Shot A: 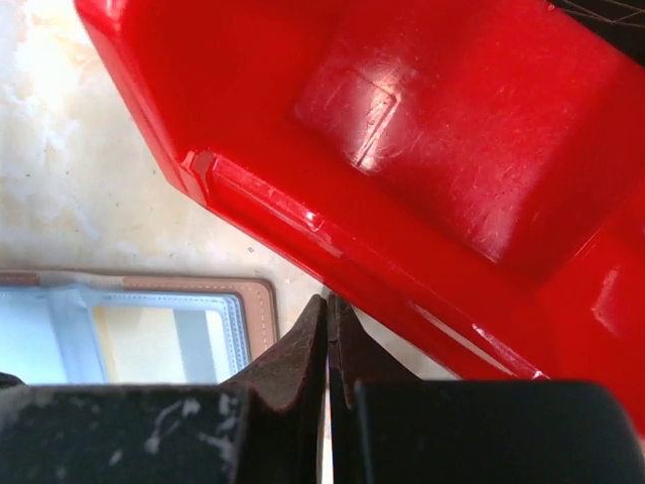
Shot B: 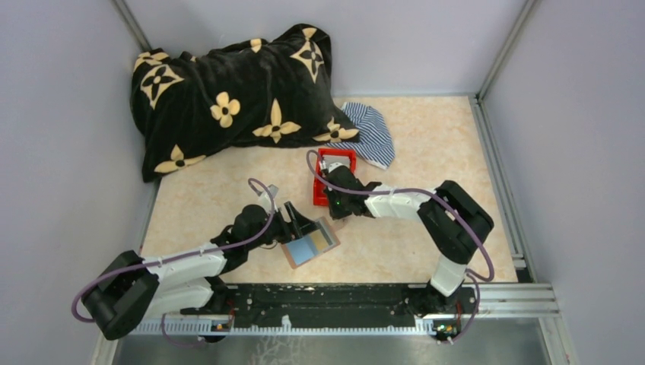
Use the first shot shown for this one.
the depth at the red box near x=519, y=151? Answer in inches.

5 in.

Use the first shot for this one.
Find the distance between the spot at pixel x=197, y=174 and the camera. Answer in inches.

4 in.

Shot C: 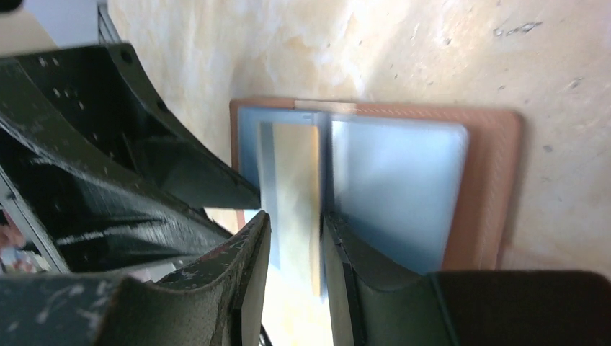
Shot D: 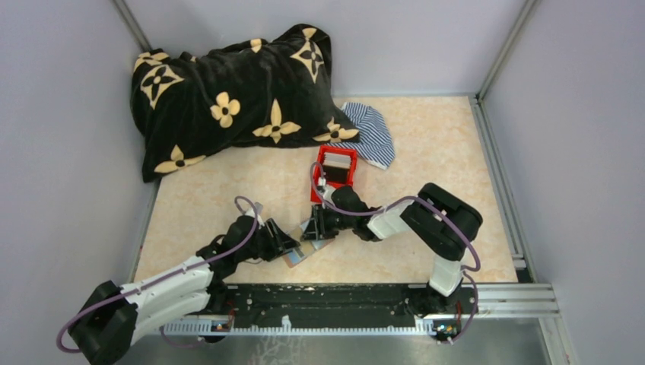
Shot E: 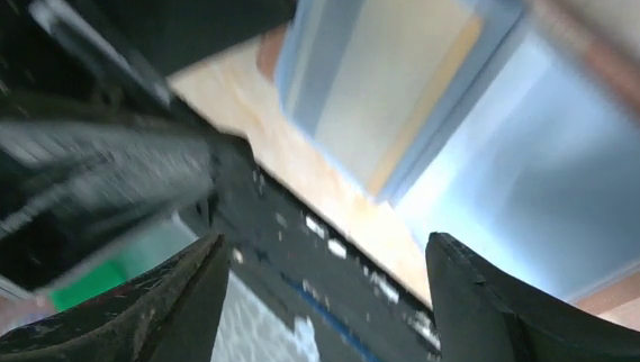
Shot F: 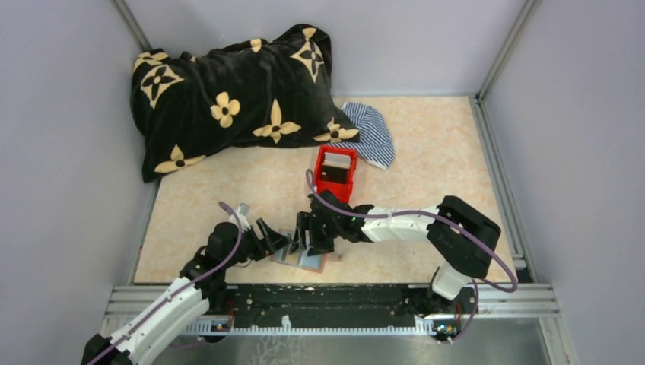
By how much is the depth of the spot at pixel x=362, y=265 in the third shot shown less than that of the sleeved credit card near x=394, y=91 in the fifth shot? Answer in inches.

3 in.

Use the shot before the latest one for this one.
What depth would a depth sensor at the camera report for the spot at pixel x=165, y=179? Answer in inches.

5 in.

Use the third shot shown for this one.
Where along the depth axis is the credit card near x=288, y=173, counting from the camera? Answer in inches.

6 in.

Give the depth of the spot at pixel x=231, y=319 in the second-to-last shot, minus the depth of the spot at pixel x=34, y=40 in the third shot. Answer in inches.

10 in.

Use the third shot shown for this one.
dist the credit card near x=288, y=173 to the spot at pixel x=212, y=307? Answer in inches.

4 in.

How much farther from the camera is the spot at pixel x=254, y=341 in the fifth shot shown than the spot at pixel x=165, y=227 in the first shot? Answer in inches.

9 in.

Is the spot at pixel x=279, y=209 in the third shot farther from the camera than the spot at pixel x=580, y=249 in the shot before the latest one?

Yes.

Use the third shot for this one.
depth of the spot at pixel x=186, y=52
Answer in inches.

10 in.

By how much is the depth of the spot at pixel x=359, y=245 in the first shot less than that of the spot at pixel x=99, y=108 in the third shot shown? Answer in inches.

3 in.

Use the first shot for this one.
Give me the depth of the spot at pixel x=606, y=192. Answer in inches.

5 in.

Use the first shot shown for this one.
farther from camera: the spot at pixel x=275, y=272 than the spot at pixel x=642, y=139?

Yes.

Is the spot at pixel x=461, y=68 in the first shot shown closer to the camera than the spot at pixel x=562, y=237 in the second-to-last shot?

Yes.

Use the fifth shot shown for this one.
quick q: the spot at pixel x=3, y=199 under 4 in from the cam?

No.

